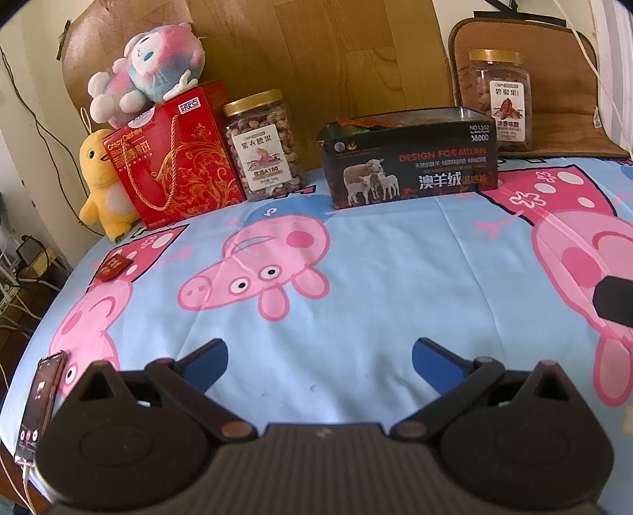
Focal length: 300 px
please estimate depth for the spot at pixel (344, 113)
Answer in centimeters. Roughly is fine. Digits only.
47

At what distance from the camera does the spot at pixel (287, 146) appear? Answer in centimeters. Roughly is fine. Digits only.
38

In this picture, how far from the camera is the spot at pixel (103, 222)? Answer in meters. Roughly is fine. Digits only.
0.45

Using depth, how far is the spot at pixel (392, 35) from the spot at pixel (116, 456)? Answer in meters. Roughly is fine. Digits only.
0.56

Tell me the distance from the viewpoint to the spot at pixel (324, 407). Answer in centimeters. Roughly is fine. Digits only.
16

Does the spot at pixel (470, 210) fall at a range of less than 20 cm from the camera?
No.

